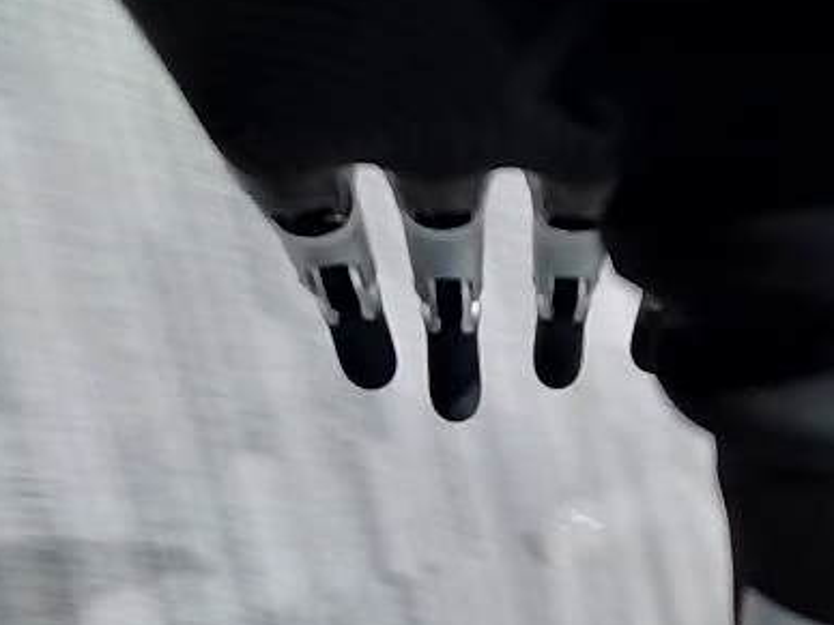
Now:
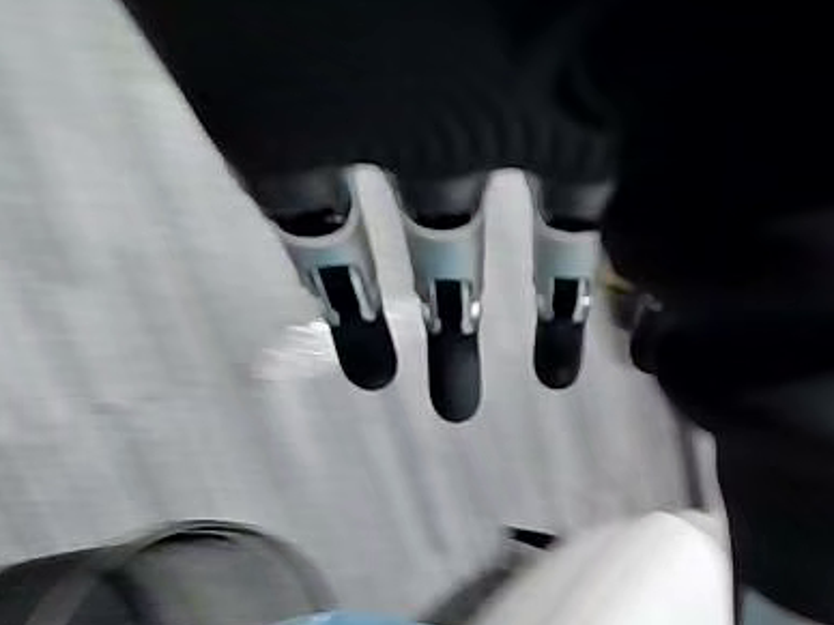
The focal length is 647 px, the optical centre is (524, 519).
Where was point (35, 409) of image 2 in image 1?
[318, 576]
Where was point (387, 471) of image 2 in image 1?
out of view
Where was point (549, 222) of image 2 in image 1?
on the gripper
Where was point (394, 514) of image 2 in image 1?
out of view
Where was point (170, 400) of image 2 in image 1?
[450, 573]
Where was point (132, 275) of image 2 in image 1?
[435, 431]
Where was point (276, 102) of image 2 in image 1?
on the gripper
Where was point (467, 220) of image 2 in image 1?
on the gripper
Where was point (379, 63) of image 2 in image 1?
on the gripper
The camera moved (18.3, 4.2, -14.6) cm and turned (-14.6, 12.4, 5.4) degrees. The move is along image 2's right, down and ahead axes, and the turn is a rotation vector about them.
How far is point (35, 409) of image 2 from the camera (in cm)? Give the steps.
Match in image 1: (318, 576)
Lens distortion: small
With the camera's turn undone = (318, 576) rotated by (14.6, -12.4, -5.4) degrees = (146, 435)
Parallax in x = 146 - 35 = 111 px
Pixels from centre = 146 - 524 = -378 px
Depth = (focal length * move right - pixels from centre * move ahead) / parallax = (647 * 18.3 - (-378) * (-14.6)) / 111 = (11840.1 - 5518.8) / 111 = 6321.3 / 111 = 56.9 cm
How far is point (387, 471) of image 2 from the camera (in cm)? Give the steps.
Match in image 1: out of view, so can't triangulate
Estimated depth: about 90.3 cm
